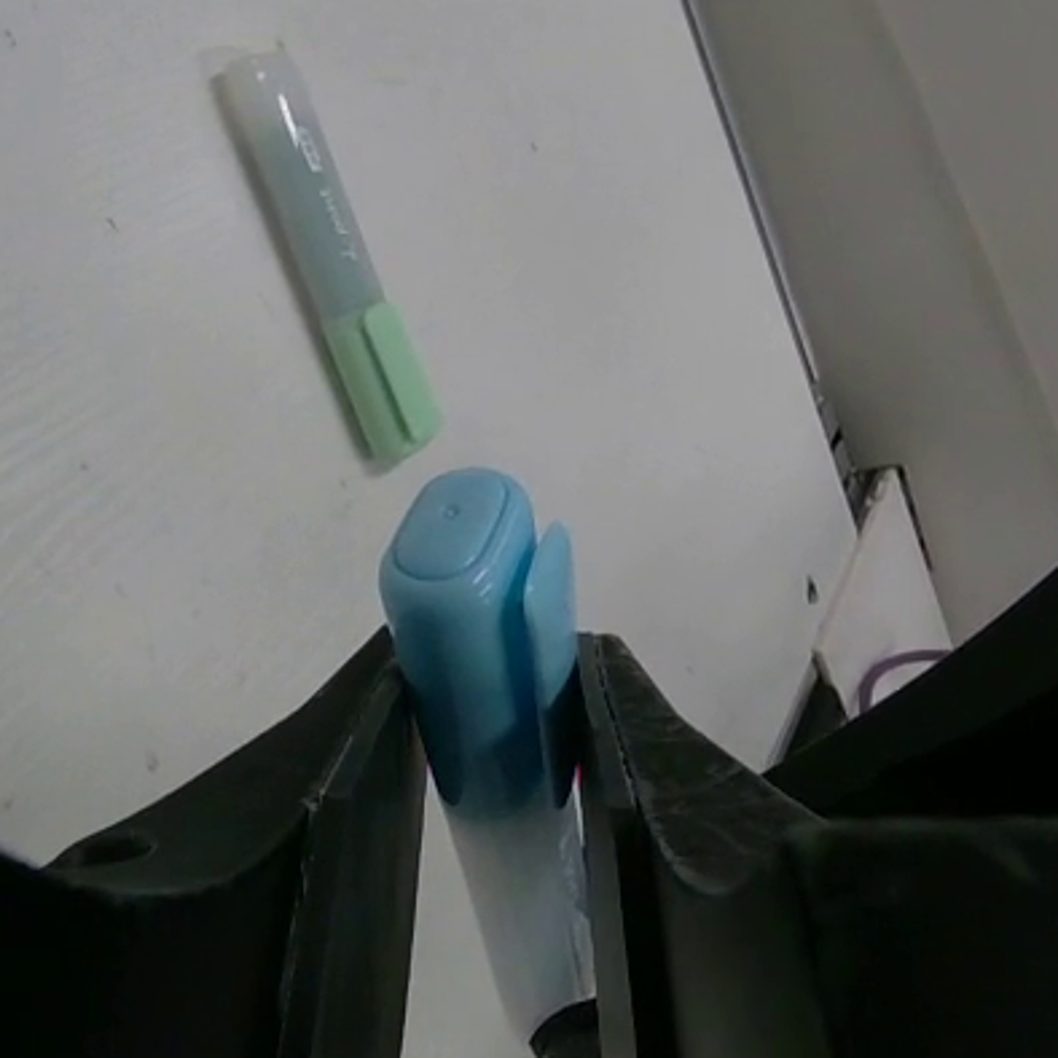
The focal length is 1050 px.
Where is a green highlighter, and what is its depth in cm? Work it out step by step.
Pixel: (261, 89)
Edges: (249, 57), (413, 451)
Span in pixels = sqrt((413 - 249)**2 + (451 - 57)**2) = 427 px
Actual span ~ 11.7 cm
Depth = focal length * actual span / span in pixels = 1050 * 11.7 / 427 = 28.8 cm
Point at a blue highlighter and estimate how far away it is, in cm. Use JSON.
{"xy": [476, 592], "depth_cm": 11.2}
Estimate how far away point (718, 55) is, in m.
0.61
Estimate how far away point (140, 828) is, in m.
0.08
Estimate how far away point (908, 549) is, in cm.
72.1
